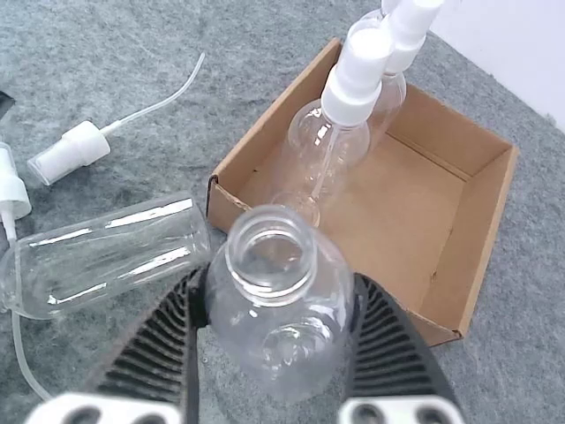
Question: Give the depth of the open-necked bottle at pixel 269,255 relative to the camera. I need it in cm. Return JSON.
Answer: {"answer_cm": 11.4}

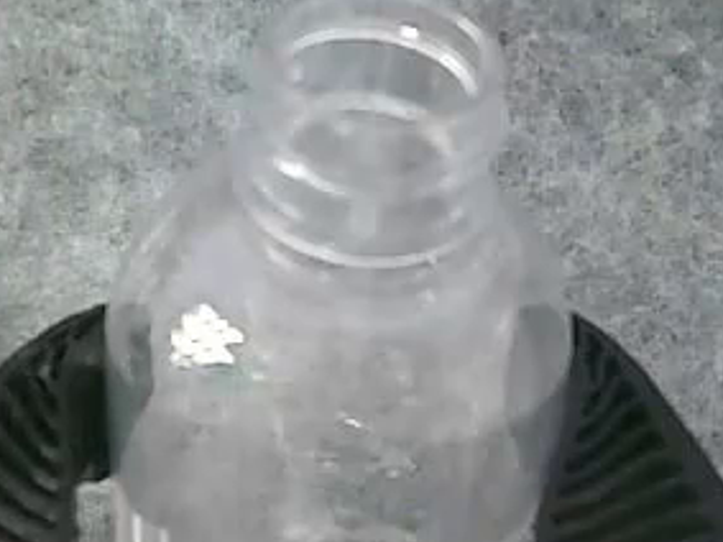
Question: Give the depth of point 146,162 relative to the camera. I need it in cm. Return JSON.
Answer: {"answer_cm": 19.9}

